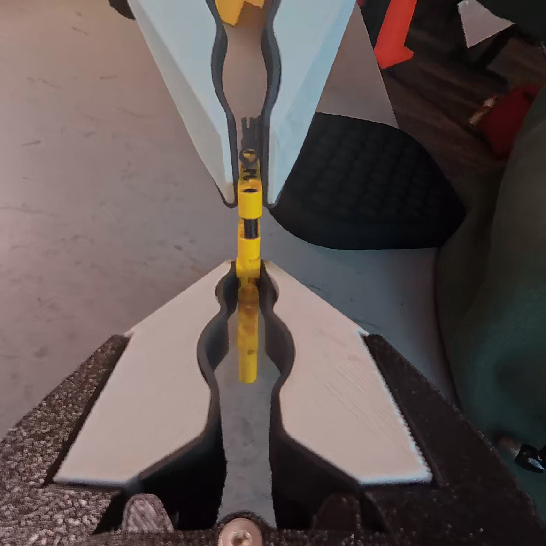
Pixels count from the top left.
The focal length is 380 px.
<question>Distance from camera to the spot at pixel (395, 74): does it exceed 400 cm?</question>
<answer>no</answer>
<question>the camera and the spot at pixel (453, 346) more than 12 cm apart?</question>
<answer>yes</answer>
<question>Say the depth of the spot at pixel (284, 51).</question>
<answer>roughly 11.5 cm</answer>
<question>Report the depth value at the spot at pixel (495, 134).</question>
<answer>roughly 231.7 cm</answer>
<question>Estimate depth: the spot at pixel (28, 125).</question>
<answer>roughly 21.8 cm</answer>
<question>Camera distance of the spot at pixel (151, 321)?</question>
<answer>roughly 9.9 cm</answer>
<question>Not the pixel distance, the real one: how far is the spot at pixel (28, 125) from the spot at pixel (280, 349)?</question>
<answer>roughly 21.3 cm</answer>
